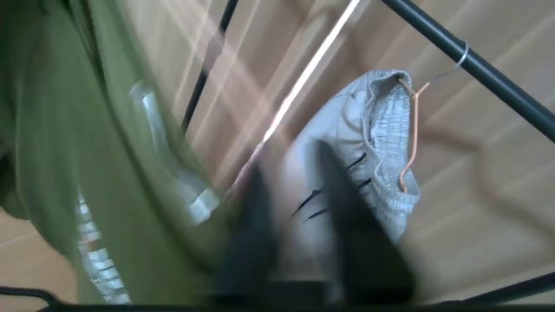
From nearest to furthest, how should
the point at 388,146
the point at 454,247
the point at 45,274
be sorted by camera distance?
the point at 388,146 < the point at 454,247 < the point at 45,274

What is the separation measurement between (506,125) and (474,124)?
1.77 inches

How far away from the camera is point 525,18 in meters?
0.414

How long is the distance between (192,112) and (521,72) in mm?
928

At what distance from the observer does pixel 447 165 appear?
0.566 m

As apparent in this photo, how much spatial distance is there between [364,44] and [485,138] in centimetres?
28.7

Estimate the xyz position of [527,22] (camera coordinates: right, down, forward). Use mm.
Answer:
(376, -204, 413)

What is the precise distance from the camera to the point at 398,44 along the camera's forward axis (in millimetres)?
522

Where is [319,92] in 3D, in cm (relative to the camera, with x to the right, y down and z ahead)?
(10.4, -16.0, 68.3)

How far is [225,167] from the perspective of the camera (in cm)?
105.9

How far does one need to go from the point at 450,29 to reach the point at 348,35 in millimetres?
186

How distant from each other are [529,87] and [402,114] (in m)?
0.213

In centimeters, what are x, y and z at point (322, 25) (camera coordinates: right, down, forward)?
(9.9, -28.9, 60.8)

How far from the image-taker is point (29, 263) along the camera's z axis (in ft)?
2.944

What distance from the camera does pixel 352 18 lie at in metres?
0.560

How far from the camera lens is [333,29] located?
1.960 ft

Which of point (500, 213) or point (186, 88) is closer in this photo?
point (500, 213)

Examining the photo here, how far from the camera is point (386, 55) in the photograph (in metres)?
0.547

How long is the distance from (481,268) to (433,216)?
14.5 cm

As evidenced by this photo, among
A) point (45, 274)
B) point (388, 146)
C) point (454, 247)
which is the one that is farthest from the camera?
point (45, 274)

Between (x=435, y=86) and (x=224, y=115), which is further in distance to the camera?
(x=224, y=115)

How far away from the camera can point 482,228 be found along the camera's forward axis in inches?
22.40

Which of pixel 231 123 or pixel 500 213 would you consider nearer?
pixel 500 213
